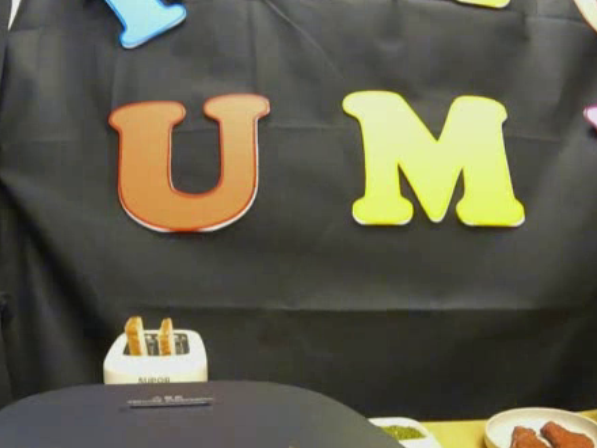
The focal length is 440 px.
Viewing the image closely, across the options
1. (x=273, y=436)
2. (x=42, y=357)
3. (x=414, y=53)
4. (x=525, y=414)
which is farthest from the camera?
(x=414, y=53)

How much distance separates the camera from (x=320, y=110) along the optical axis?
83.0 centimetres

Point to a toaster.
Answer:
(155, 355)

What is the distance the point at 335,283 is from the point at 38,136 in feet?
2.22

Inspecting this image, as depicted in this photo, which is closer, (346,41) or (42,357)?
(42,357)

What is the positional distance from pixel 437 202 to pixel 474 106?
0.27 m

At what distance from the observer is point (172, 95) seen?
82.1 cm

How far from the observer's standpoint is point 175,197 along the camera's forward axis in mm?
779

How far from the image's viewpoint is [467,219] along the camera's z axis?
799 mm

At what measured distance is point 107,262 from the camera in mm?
738

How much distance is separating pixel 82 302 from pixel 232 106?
0.52m

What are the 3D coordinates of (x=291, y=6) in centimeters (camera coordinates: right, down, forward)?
(1.8, -55.7, 86.6)

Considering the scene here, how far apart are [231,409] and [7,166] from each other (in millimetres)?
807

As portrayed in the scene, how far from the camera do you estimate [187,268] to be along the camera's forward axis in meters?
0.76

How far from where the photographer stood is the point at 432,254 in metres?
0.79

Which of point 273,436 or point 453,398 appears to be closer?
point 273,436

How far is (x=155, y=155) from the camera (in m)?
0.79

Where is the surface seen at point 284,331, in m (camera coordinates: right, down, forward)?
(-0.021, 0.216, 0.747)
